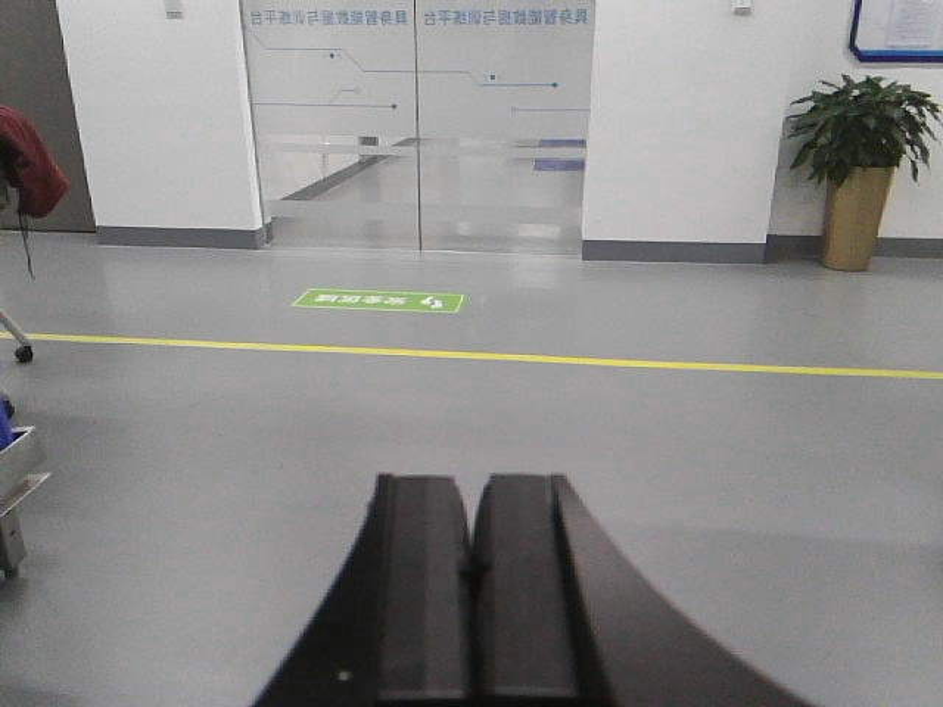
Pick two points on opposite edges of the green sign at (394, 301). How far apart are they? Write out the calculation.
True size ~ 77.0 cm
Opposite edges: (297, 298), (464, 304)
Apparent size = sqrt((464 - 297)**2 + (304 - 298)**2) = 167 px
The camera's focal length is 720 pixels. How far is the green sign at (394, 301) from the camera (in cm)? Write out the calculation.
Distance = focal length * true size / apparent size = 720 * 77.0 / 167 = 332.0 cm
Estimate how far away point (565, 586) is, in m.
0.100
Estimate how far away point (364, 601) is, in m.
0.098
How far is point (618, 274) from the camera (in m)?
3.633
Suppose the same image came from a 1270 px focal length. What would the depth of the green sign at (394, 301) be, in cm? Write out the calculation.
Distance = focal length * true size / apparent size = 1270 * 77.0 / 167 = 585.6 cm
